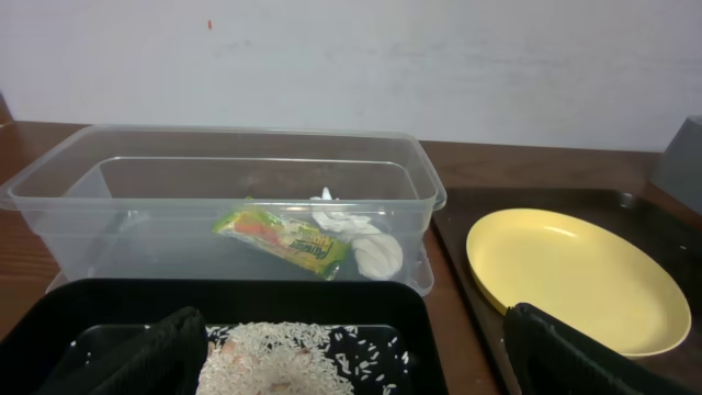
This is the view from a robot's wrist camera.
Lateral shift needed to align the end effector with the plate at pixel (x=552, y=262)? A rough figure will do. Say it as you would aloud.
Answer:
right: two hundred one millimetres
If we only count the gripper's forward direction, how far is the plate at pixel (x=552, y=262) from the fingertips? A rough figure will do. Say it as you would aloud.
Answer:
two hundred twenty-three millimetres
